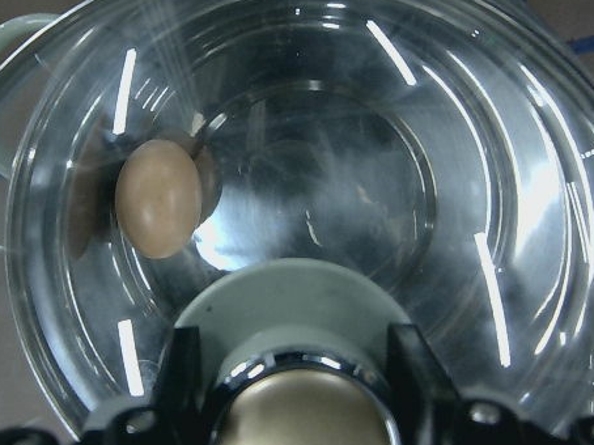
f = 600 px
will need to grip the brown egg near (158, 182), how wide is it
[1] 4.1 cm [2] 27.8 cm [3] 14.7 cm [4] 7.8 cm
[1] 4.1 cm
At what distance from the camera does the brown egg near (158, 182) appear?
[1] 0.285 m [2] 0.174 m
[1] 0.285 m
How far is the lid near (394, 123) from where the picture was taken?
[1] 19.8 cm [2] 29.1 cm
[2] 29.1 cm
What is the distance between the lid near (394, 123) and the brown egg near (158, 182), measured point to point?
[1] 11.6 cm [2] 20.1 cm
[1] 11.6 cm
